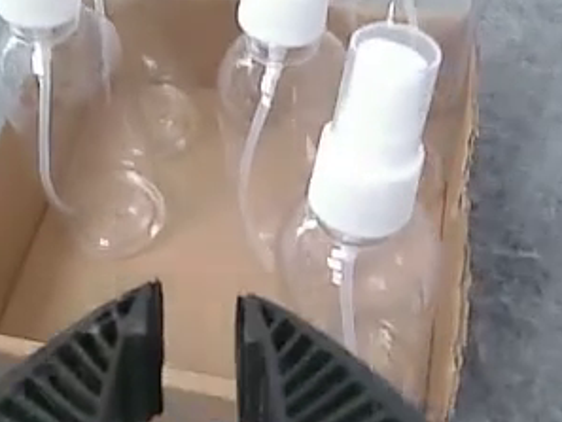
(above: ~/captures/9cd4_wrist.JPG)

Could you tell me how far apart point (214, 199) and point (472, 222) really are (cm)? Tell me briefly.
~9.6cm
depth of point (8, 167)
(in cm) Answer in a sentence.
It's about 29.3cm away.
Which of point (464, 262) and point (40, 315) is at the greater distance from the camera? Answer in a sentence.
I'd go with point (40, 315).
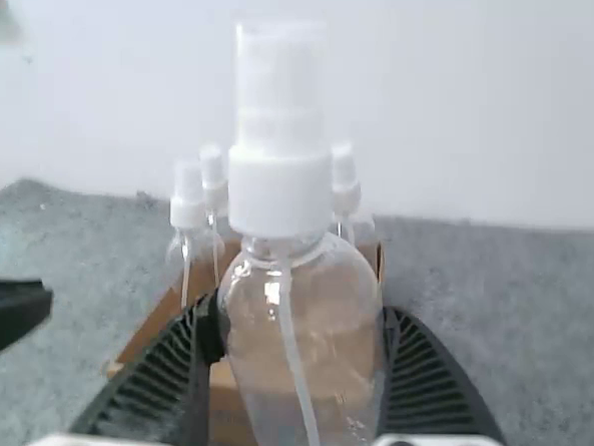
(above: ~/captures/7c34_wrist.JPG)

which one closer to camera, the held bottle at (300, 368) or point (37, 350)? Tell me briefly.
The held bottle at (300, 368), I think.
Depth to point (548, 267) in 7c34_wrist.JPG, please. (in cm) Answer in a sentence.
I'd estimate 39.5cm.
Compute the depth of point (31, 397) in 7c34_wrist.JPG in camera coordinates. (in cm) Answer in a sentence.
I'd say 33.0cm.
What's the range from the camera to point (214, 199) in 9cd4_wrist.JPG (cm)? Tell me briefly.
Roughly 32.7cm.
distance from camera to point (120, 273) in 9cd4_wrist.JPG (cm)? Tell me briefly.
Somewhere near 31.2cm.
